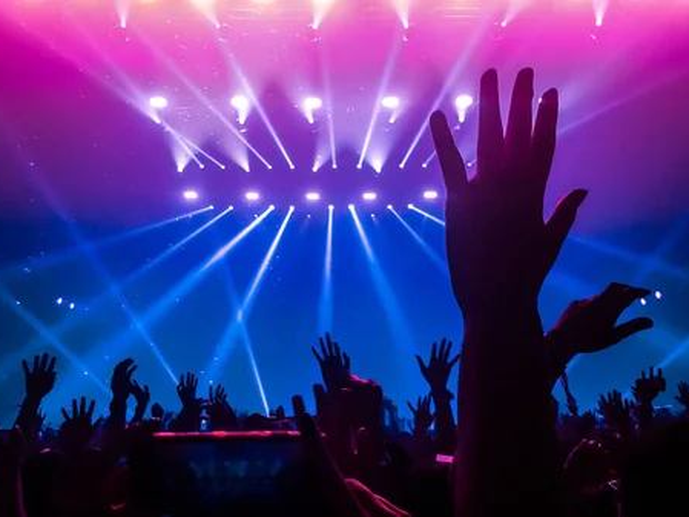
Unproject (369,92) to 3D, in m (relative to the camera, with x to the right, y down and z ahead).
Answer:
(0.43, -2.97, 10.24)

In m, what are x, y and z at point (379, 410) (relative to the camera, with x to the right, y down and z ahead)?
(0.21, 0.89, 3.36)

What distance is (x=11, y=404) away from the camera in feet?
53.2

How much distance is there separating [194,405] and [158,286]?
42.5ft

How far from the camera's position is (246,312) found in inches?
675

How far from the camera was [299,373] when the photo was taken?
56.6ft

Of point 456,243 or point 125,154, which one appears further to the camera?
point 125,154

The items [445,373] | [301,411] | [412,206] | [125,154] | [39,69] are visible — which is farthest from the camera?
[412,206]

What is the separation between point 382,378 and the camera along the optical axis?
1744 centimetres

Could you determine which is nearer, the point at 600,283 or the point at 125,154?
the point at 125,154

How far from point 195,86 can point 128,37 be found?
1672 mm

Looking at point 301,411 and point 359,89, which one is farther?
point 359,89

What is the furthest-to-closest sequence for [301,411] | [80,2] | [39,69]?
[39,69]
[80,2]
[301,411]

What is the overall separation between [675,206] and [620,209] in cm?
117

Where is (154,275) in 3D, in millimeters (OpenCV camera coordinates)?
(-5739, 510, 16920)

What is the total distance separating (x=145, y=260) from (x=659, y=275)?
14291mm

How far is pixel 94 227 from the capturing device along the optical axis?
50.8 feet

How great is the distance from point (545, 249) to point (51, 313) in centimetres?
1796

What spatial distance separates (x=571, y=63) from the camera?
9.61 metres

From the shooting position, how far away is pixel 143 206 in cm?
1466

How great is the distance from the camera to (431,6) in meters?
7.82

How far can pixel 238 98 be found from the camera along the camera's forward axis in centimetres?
1022

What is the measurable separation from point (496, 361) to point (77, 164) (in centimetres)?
1299
